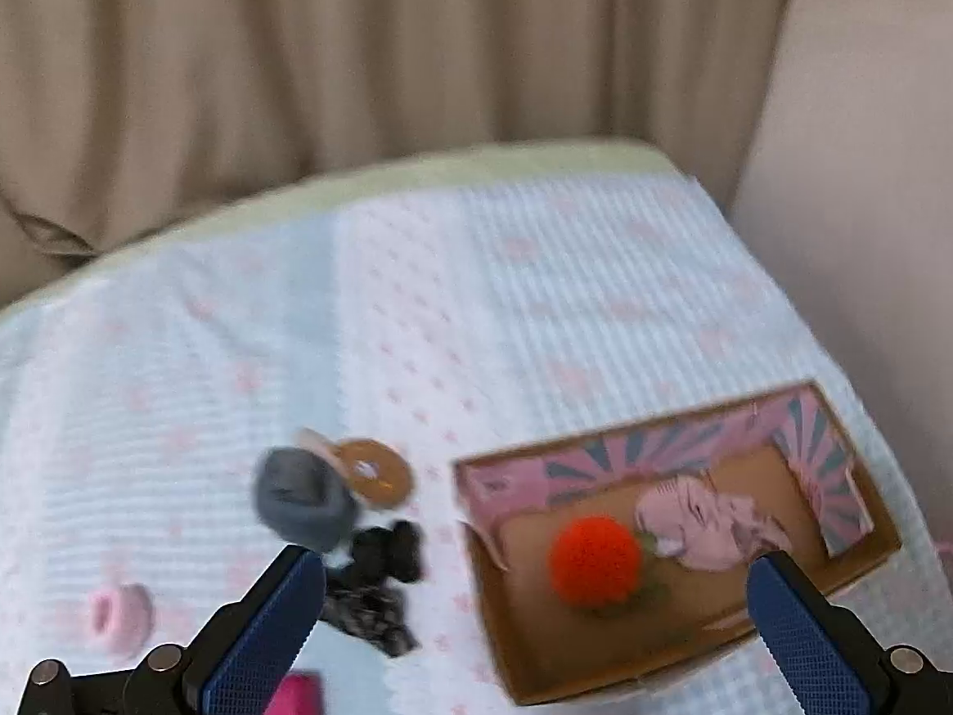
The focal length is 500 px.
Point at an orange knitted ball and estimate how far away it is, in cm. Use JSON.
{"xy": [593, 561], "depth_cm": 33.6}
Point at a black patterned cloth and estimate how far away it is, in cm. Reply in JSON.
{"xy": [379, 595], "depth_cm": 35.0}
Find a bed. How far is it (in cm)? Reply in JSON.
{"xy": [538, 302], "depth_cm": 53.2}
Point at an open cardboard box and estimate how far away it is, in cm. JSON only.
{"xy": [522, 678], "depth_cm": 29.7}
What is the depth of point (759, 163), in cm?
74.7
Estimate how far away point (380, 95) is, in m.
0.63
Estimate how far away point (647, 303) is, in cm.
54.3
